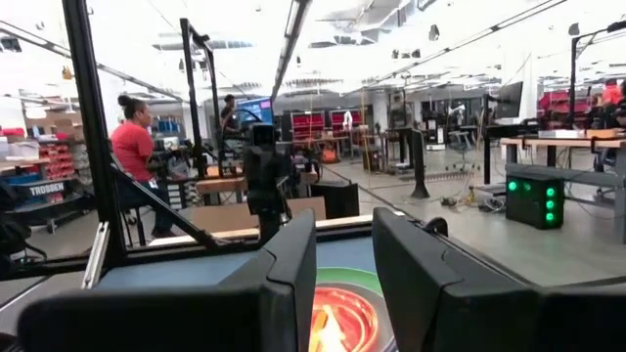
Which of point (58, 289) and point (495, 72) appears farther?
point (495, 72)

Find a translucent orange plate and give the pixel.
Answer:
[336, 318]

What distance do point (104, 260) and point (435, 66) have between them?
5.698m

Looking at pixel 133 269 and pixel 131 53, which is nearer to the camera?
pixel 133 269

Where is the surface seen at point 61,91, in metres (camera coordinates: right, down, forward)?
(-3.732, -1.251, 4.677)

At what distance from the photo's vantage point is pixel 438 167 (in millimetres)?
5596

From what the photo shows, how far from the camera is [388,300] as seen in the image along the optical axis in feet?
0.294

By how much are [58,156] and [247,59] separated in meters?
3.184

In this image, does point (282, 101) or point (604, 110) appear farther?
point (282, 101)

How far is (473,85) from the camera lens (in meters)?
5.505

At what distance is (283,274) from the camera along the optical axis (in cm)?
6.4

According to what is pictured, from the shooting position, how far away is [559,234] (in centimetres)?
294.8

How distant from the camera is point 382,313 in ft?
1.387

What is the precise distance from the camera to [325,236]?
0.798 m

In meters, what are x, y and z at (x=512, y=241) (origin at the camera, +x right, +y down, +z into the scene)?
(1.824, 0.598, 2.894)

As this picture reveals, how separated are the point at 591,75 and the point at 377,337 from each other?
4.941 metres

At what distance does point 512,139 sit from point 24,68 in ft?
20.802

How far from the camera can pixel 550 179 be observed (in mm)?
3059
